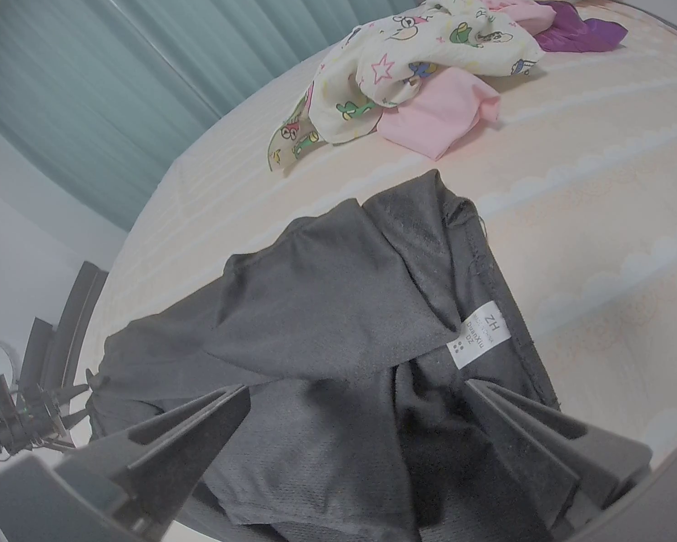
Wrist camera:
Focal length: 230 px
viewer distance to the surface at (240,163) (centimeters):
40
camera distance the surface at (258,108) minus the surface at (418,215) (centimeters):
48
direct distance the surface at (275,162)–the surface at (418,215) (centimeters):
20
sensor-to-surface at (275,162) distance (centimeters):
26
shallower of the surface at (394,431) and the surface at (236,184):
surface at (394,431)
